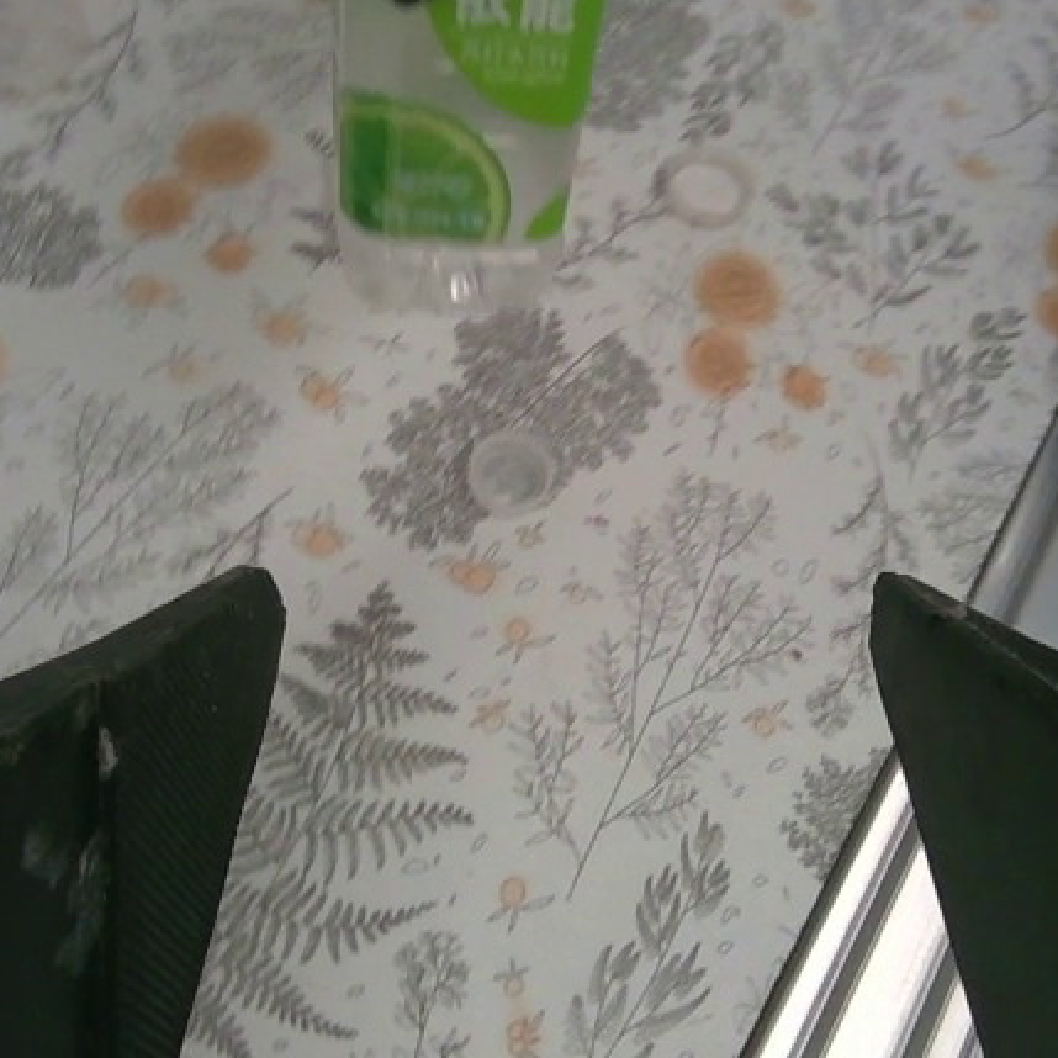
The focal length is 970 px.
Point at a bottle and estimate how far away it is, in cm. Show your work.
Pixel: (464, 85)
Edges: (338, 86), (580, 116)
Size in the image = √((580 − 338)² + (116 − 86)²) = 244 px
Actual size ≈ 5.3 cm
Depth = focal length × actual size ÷ size in the image = 970 × 5.3 ÷ 244 = 21.1 cm
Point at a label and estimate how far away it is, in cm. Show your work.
Pixel: (519, 20)
Edges: (429, 8), (596, 36)
Size in the image = √((596 − 429)² + (36 − 8)²) = 169 px
Actual size ≈ 3.5 cm
Depth = focal length × actual size ÷ size in the image = 970 × 3.5 ÷ 169 = 20.1 cm
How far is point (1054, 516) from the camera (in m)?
0.409
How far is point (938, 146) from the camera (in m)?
0.490
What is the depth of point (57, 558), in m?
0.345
